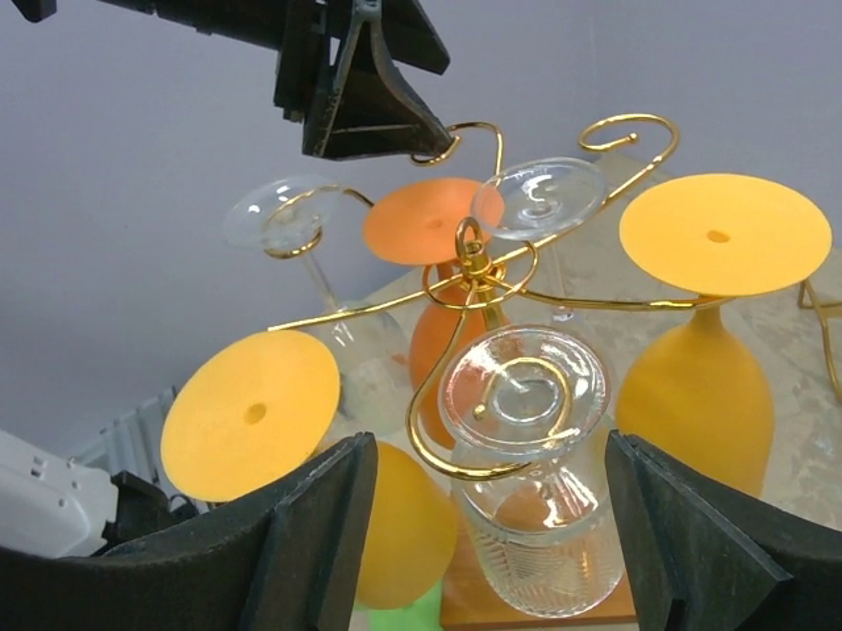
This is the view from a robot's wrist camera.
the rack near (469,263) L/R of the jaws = Left
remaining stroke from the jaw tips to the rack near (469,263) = 14cm
